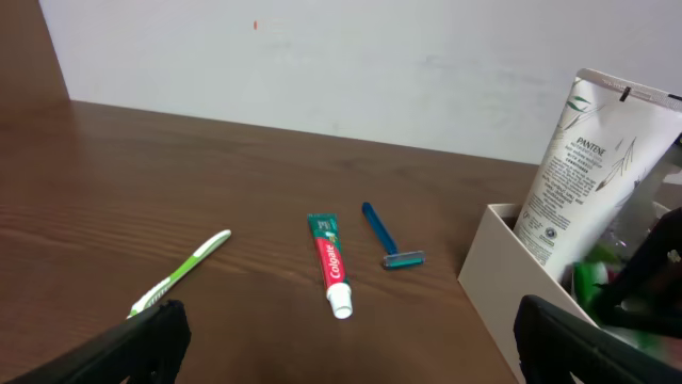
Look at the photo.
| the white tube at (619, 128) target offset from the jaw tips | right 17 cm, up 2 cm, forward 13 cm |
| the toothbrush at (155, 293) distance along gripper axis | 15 cm |
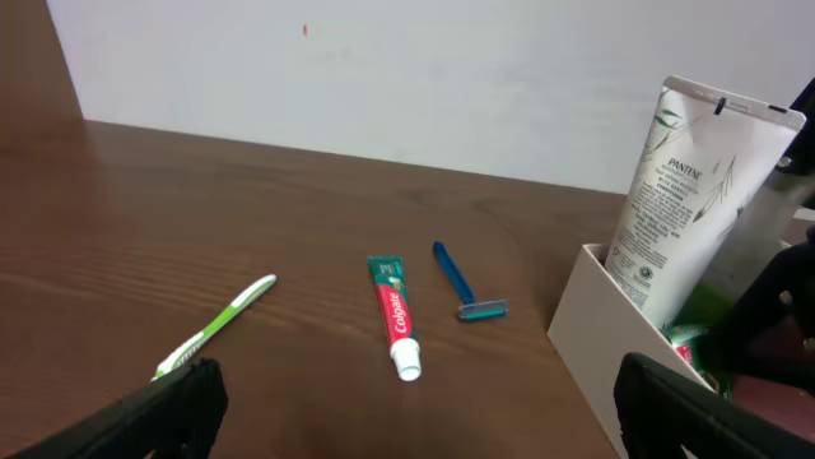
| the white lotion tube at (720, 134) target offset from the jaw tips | right 16 cm, up 2 cm, forward 14 cm |
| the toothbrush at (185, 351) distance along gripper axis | 15 cm |
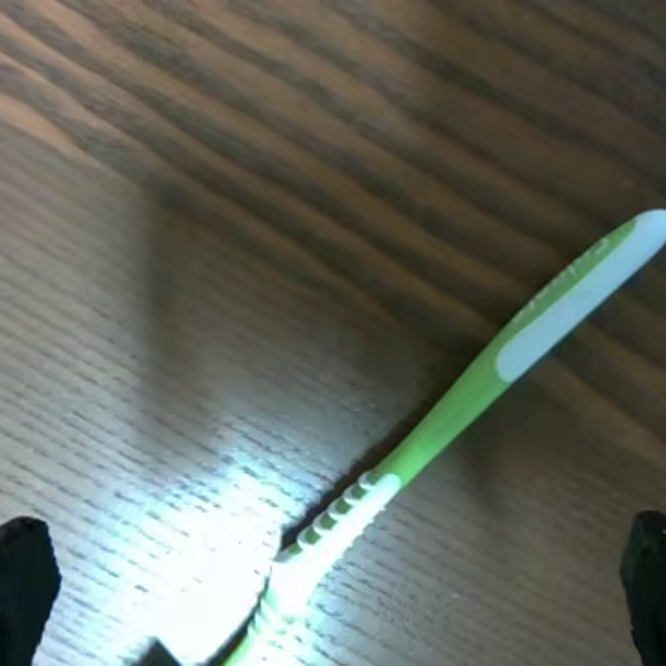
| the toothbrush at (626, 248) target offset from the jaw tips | right 6 cm, up 3 cm, forward 5 cm |
